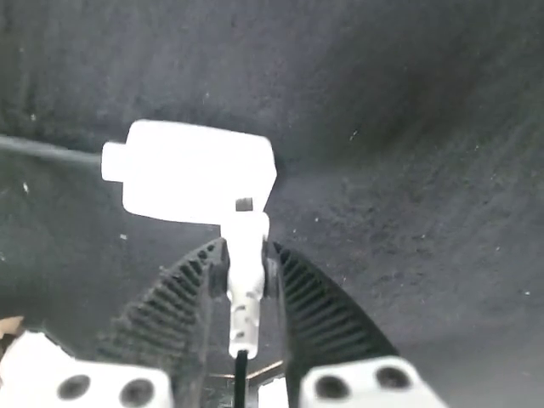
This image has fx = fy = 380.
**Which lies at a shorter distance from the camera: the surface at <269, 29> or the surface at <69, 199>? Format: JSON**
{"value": "surface at <269, 29>"}

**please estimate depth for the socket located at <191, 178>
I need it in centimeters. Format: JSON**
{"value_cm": 13.5}

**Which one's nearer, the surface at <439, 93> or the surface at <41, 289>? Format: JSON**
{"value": "surface at <439, 93>"}

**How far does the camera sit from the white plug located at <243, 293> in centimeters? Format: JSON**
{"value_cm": 12.1}

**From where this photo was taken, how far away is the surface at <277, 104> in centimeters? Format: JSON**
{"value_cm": 12.7}

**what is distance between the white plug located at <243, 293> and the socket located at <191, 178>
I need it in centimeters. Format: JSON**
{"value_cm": 4.4}

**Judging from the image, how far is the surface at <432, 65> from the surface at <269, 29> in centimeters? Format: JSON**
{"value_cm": 5.1}

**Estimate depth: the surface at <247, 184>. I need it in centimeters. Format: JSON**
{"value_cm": 13.5}

